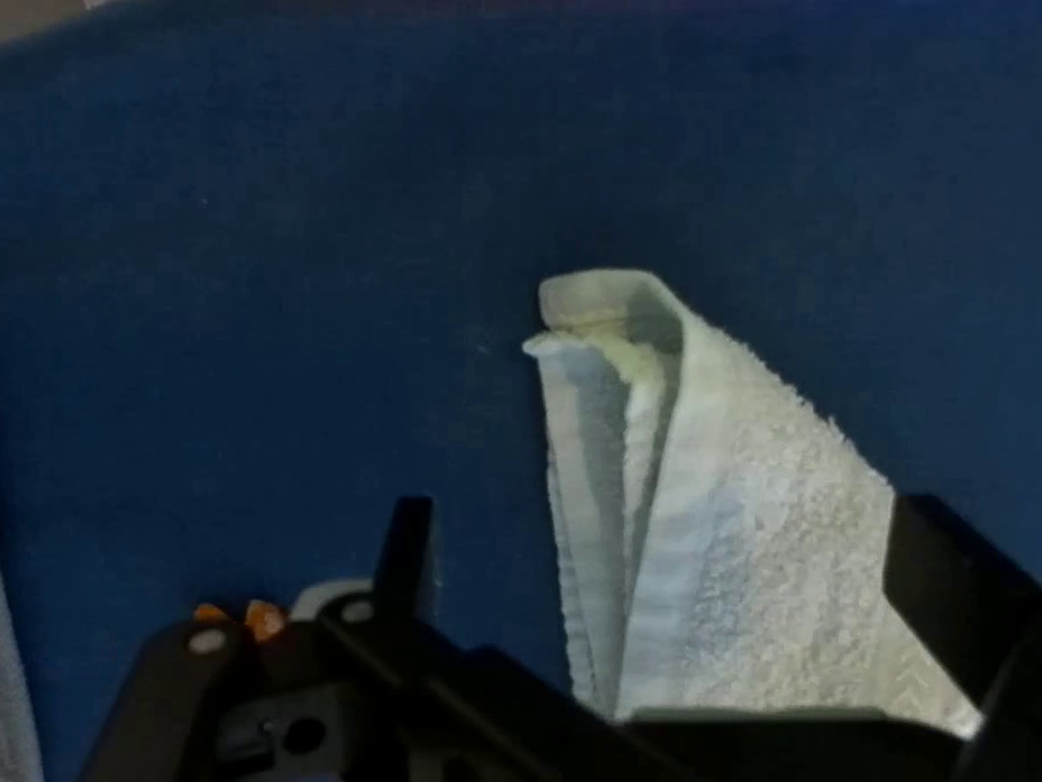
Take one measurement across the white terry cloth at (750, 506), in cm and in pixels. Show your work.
Real size ~ 9.0 cm
Endpoints: (554, 535), (891, 486)
Apparent size = sqrt((891 - 554)**2 + (535 - 486)**2) = 341 px
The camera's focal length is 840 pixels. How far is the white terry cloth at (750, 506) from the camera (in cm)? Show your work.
Distance = focal length * real size / apparent size = 840 * 9.0 / 341 = 22.2 cm
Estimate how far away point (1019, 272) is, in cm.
21.1
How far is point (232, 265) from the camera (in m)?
0.225
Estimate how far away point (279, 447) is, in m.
0.238
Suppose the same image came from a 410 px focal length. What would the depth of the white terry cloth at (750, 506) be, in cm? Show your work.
Distance = focal length * real size / apparent size = 410 * 9.0 / 341 = 10.8 cm
